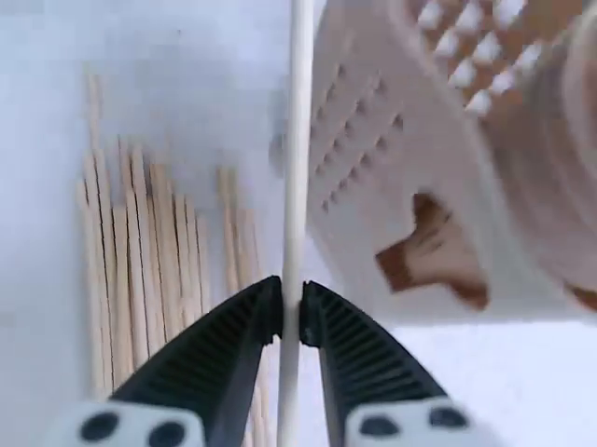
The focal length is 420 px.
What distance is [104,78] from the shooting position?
0.798 ft

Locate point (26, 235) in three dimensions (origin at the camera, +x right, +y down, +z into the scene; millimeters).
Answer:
(-148, 6, 223)

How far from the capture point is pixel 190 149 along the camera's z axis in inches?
9.85

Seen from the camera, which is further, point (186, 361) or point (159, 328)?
point (159, 328)

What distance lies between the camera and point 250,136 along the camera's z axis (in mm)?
260

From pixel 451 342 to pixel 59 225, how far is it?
0.800ft

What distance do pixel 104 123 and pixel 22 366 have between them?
135 mm

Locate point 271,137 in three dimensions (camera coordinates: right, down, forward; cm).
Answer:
(-2.3, -5.4, 26.4)

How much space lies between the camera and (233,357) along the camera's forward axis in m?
0.10

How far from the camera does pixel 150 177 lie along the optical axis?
24.1 cm

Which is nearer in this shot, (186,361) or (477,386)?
(186,361)

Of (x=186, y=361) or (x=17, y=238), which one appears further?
(x=17, y=238)

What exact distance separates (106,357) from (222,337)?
0.15 m

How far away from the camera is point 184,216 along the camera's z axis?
0.24 m

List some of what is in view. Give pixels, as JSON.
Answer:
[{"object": "single chopstick", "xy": [299, 140]}]

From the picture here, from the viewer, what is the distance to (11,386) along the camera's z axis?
209mm

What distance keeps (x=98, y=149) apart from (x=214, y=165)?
0.06 m

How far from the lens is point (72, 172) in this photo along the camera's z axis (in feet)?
0.76
